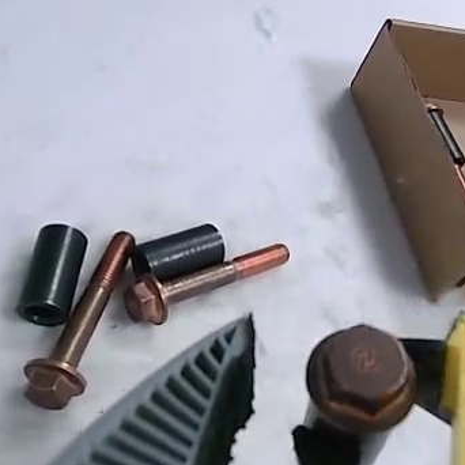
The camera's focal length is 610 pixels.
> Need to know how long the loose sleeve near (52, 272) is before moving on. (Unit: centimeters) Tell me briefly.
3.8 cm or so.
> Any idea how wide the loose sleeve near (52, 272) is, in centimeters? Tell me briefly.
My estimate is 1.7 cm.
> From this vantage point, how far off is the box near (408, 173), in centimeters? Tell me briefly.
About 30.5 cm.
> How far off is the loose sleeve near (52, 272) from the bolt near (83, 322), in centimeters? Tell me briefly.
Best guess: 2.1 cm.
